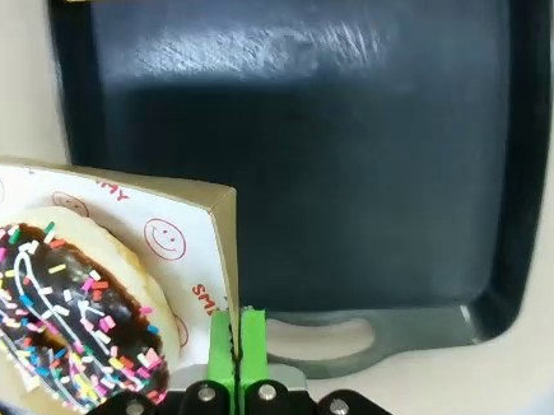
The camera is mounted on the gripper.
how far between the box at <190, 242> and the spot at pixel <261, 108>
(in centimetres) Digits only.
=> 13.9
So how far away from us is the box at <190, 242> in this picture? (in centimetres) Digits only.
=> 14.4
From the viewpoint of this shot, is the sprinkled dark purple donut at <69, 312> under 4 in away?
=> no
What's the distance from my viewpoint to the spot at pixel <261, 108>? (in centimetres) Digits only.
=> 26.4
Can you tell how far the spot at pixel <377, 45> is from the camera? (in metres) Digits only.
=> 0.248
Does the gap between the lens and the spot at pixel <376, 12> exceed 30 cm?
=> no
